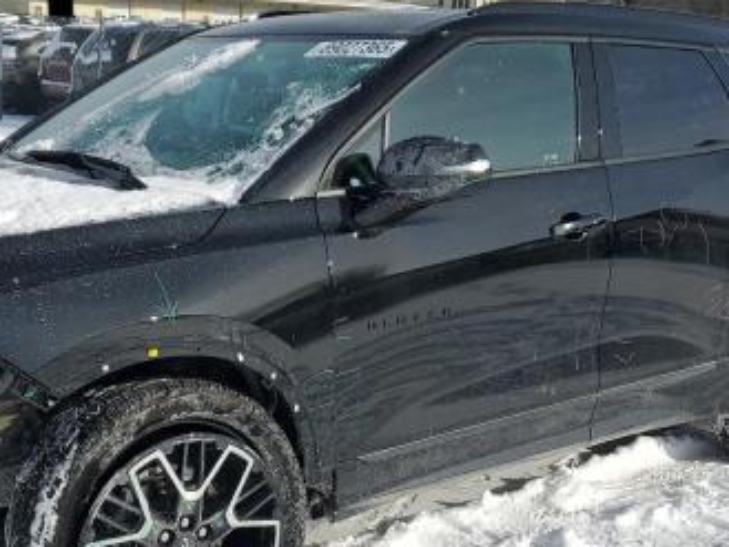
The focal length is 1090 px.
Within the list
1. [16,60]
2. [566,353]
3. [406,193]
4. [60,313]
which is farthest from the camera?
[16,60]

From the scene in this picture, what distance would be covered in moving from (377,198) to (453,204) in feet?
1.06

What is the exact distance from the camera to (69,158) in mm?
3738

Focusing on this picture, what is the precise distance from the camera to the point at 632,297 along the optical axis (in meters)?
4.07

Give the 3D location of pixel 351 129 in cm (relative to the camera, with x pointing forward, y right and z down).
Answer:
(335, -4, -43)

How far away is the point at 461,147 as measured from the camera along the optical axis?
3.25 m

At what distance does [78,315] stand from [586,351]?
1.95 m

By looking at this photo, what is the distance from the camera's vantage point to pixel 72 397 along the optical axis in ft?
9.23

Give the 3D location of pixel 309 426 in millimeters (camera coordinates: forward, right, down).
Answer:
(3208, -163, 451)

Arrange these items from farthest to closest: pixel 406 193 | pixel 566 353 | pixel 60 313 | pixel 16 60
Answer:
pixel 16 60
pixel 566 353
pixel 406 193
pixel 60 313

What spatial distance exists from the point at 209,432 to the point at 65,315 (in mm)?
533

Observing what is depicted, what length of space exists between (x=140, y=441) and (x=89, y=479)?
179 mm

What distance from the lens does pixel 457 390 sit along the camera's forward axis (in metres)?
3.57

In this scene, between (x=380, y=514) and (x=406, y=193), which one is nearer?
(x=406, y=193)

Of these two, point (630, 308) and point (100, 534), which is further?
point (630, 308)

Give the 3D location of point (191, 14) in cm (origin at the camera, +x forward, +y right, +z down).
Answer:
(6389, -1002, -1490)

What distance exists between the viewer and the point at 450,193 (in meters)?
3.42

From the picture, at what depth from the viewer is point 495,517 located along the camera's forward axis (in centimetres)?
415

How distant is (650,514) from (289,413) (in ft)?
5.74

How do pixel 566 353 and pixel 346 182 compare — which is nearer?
pixel 346 182

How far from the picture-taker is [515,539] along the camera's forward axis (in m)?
3.95

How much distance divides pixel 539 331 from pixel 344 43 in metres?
1.17

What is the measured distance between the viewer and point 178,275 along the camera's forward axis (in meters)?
2.91
